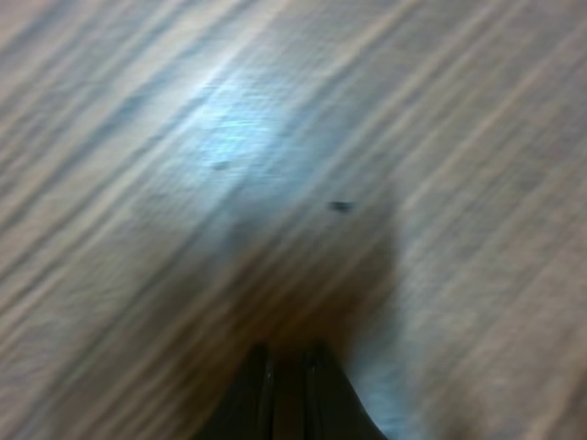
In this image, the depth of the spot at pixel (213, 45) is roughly 9.9 centimeters.
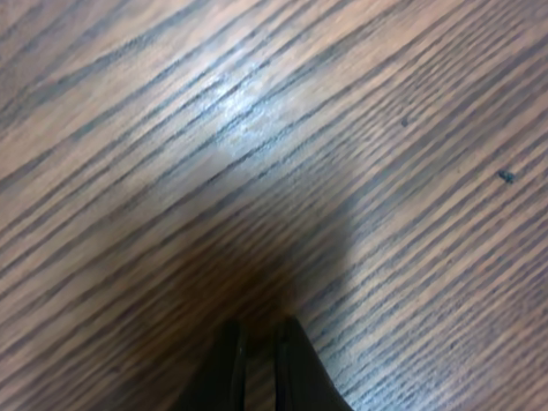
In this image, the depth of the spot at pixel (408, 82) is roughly 10.1 centimeters.
